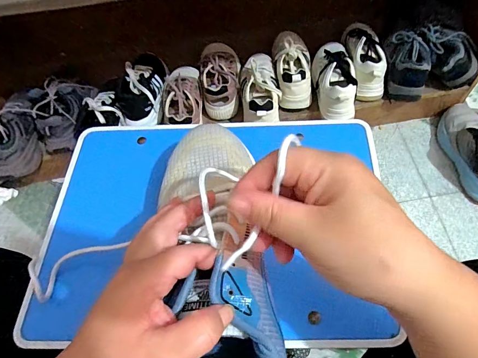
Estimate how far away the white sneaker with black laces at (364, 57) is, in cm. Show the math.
Edges: (356, 22), (376, 101)
Actual size across the line of sight ≈ 21.2 cm
Apparent size = √((376 − 356)² + (101 − 22)²) = 81 px
Focal length ≈ 310 px
Depth = focal length × actual size / apparent size = 310 × 21.2 / 81 = 81.1 cm
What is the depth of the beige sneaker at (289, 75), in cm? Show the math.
Edges: (287, 30), (300, 110)
Actual size across the line of sight ≈ 20.6 cm
Apparent size = √((300 − 287)² + (110 − 30)²) = 81 px
Depth = focal length × actual size / apparent size = 310 × 20.6 / 81 = 78.8 cm
